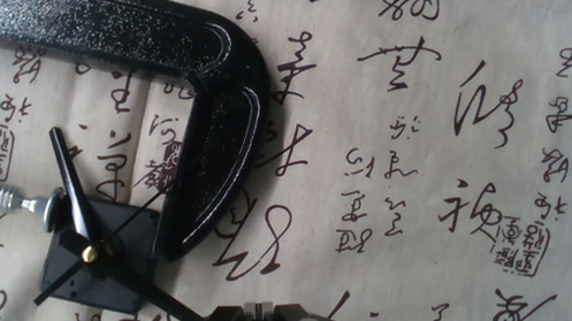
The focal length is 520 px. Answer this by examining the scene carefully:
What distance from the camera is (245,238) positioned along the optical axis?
0.28 m

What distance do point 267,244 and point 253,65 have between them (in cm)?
9.7

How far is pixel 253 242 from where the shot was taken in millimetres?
282

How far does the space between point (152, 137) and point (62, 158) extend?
1.91 inches

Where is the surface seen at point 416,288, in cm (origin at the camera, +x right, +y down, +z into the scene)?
(7.0, 6.9, 28.2)

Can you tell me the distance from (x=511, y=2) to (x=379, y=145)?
0.11 meters

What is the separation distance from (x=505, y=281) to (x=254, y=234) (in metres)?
0.14

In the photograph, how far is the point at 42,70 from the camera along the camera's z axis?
28.7 cm

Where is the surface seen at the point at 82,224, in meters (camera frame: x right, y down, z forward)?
(-0.103, 0.033, 0.259)

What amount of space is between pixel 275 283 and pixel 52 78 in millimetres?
167

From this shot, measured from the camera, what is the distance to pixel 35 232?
0.913ft

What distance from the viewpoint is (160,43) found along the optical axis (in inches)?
11.02

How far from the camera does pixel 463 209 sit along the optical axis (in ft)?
0.94

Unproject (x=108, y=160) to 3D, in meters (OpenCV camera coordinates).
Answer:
(-0.097, 0.000, 0.283)

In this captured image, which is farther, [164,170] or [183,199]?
[164,170]

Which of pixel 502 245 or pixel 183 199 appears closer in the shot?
pixel 183 199

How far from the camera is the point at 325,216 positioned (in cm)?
28.3

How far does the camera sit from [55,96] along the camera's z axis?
0.29m

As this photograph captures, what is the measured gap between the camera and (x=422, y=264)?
0.28 metres

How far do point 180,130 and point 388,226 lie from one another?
12.6 cm
